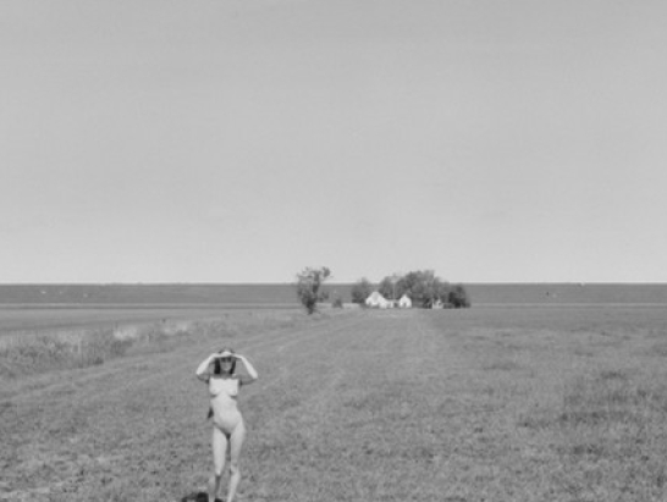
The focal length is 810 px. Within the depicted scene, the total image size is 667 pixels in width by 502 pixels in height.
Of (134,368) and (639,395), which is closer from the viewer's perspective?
(639,395)

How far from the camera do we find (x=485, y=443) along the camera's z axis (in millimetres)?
16201

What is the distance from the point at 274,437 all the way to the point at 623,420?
8.40 m

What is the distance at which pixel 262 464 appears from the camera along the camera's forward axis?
47.0 feet

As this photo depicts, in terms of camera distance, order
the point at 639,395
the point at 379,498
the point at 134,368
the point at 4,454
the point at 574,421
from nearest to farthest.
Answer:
the point at 379,498 < the point at 4,454 < the point at 574,421 < the point at 639,395 < the point at 134,368

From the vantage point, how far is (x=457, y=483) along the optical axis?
12645 millimetres

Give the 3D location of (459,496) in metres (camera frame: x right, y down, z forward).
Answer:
(1.88, 3.65, 11.77)

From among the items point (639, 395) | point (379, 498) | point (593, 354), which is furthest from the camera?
point (593, 354)

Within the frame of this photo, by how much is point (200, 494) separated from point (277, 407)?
32.1 feet

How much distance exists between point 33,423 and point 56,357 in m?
16.2

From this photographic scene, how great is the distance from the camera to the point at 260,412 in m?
21.0

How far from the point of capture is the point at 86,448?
1619 cm

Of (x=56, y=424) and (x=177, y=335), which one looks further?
(x=177, y=335)

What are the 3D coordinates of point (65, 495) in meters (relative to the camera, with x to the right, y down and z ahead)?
(-4.04, 3.69, 12.16)

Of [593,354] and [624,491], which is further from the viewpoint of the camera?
[593,354]

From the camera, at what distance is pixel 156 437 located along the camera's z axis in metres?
17.2

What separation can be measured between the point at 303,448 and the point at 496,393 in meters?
10.4

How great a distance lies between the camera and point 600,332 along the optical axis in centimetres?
6159

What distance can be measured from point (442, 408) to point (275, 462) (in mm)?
8076

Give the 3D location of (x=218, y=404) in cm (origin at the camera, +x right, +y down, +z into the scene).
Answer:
(-150, 201, 1051)

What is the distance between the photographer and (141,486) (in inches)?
497

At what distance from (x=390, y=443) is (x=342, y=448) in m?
1.10

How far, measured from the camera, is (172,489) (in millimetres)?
12437
